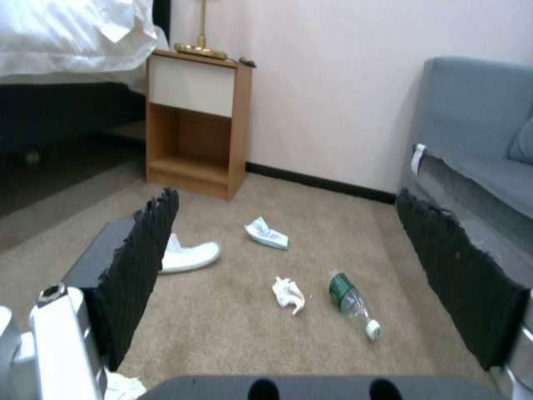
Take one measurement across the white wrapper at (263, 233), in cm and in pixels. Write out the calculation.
Actual span ≈ 14.5 cm
Edges: (250, 223), (285, 249)
Apparent span = sqrt((285 - 250)^2 + (249 - 223)^2) = 44 px
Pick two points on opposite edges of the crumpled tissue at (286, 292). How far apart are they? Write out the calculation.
Actual span ≈ 11.3 cm
Edges: (276, 276), (298, 311)
Apparent span = sqrt((298 - 276)^2 + (311 - 276)^2) = 41 px
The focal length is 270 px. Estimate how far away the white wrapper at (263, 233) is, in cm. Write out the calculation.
Depth = focal length * actual span / apparent span = 270 * 14.5 / 44 = 89.0 cm
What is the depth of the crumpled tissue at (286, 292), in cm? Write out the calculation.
Depth = focal length * actual span / apparent span = 270 * 11.3 / 41 = 74.4 cm
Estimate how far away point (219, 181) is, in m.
1.184
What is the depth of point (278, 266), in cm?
85.2
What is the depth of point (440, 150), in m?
1.056
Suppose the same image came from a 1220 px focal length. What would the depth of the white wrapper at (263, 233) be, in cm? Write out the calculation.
Depth = focal length * actual span / apparent span = 1220 * 14.5 / 44 = 402.0 cm
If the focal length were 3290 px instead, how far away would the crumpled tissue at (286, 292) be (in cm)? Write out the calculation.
Depth = focal length * actual span / apparent span = 3290 * 11.3 / 41 = 906.8 cm
